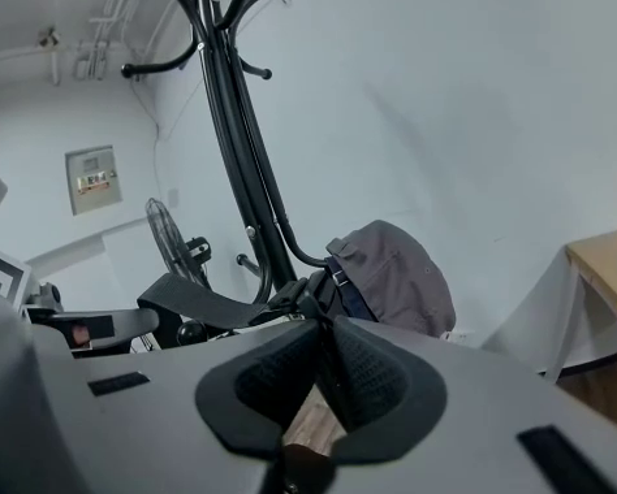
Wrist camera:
Question: Need depth of the spot at <419, 73> from the camera. Measure in cm. Tell me briefly.
Answer: It's roughly 42.3 cm from the lens.

Question: how far the spot at <419, 73> from the spot at <495, 139>
Measure in cm. Tell me briefly.
Answer: 32.0 cm or so.

Question: I'm trying to tell which is farther from the camera, the spot at <369, 95> or the spot at <225, 86>. Tell me briefly.
Answer: The spot at <369, 95>, I'd say.

Question: Find the depth of the spot at <188, 125>. Measure in cm. Tell me briefly.
Answer: About 123.4 cm.

Question: Give the depth of the spot at <233, 274> relative to the camera. Measure in cm. Tell me briefly.
Answer: Approximately 155.4 cm.

Question: From where this photo was taken, how far away is the spot at <254, 239> in cm? Tell me briefly.
Answer: Around 21.1 cm.

Question: If I'm looking through this camera, how far away is the spot at <495, 139> in cm? Tell me briefly.
Answer: 38.4 cm.

